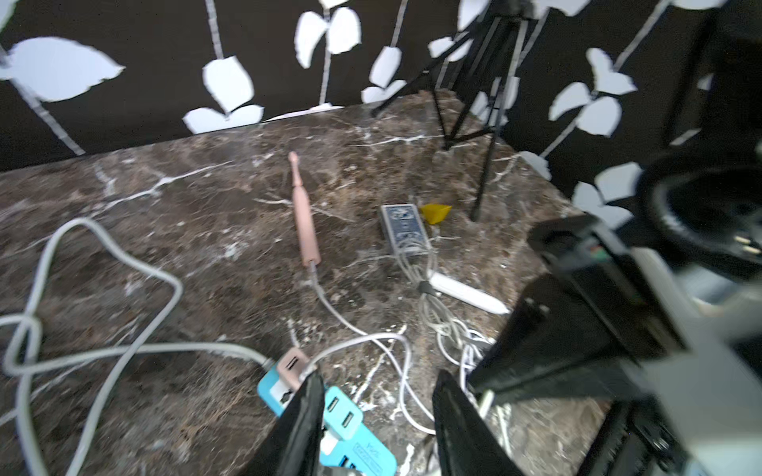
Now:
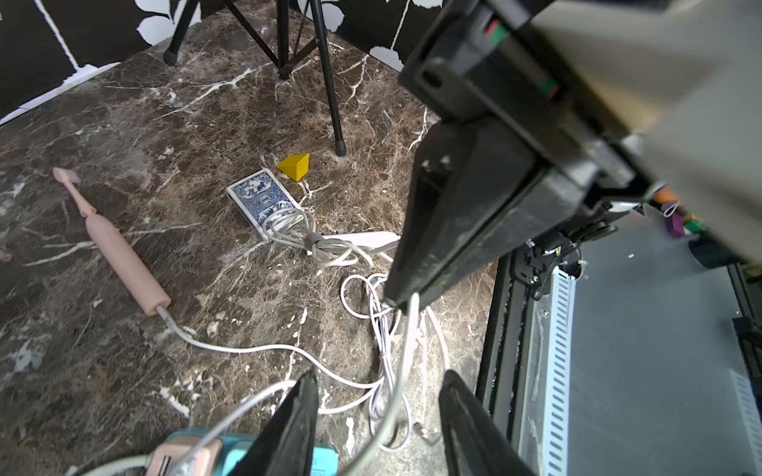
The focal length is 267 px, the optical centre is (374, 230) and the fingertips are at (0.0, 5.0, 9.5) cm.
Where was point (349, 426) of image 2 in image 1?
[408, 453]
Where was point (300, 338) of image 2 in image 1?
[393, 346]
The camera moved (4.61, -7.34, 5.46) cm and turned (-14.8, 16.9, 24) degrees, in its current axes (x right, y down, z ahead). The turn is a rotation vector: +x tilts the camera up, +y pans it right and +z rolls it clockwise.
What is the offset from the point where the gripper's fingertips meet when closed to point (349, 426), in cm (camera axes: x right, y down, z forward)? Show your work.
Match in image 1: (408, 453)
Lens distortion: small
Without the rotation = (408, 453) rotated by (14.8, -16.9, -24) degrees = (392, 340)
Shift in y = 340 - 426 = -86 px
Pixels from centre = 340 - 230 = 110 px
Depth = (focal length · move down - pixels from centre · move ahead) / shift = (267 · (-7.34) - 110 · 5.46) / (-86) = (-1959.78 - 600.6) / (-86) = -2560.38 / (-86) = 29.8 cm
Right of the camera ≈ -2.8 cm
Down from the camera ≈ 20.5 cm
From the fingertips = (right, down, depth) - fingertips = (-2.8, 20.5, 29.8) - (0.0, 5.0, 9.5) = (-2.8, 15.5, 20.3) cm
Between the fingers? no
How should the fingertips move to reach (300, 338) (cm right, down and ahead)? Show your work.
Match in image 1: (393, 346)
Lens distortion: small
Without the rotation = (393, 346) rotated by (14.8, -16.9, -24) degrees = (346, 272)
Shift in y = 272 - 338 = -66 px
Pixels from centre = 272 - 230 = 42 px
Depth = (focal length · move down - pixels from centre · move ahead) / shift = (267 · (-7.34) - 42 · 5.46) / (-66) = (-1959.78 - 229.32) / (-66) = -2189.1 / (-66) = 33.2 cm
Right of the camera ≈ -9.2 cm
Down from the camera ≈ 12.6 cm
From the fingertips = (right, down, depth) - fingertips = (-9.2, 12.6, 33.2) - (0.0, 5.0, 9.5) = (-9.2, 7.6, 23.7) cm
Between the fingers? no
